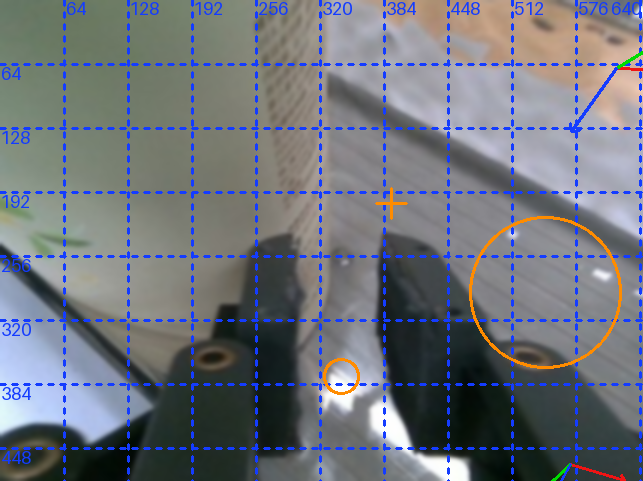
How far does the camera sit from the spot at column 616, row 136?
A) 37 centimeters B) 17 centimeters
B
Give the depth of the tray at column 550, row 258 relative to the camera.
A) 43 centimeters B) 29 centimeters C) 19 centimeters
C
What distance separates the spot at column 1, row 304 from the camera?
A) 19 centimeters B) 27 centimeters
A
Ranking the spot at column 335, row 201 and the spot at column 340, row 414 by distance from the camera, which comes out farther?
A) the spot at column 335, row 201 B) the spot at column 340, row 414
A
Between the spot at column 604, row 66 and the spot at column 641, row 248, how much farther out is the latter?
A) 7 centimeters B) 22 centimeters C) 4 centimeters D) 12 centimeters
C
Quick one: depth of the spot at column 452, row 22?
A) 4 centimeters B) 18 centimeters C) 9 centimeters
B
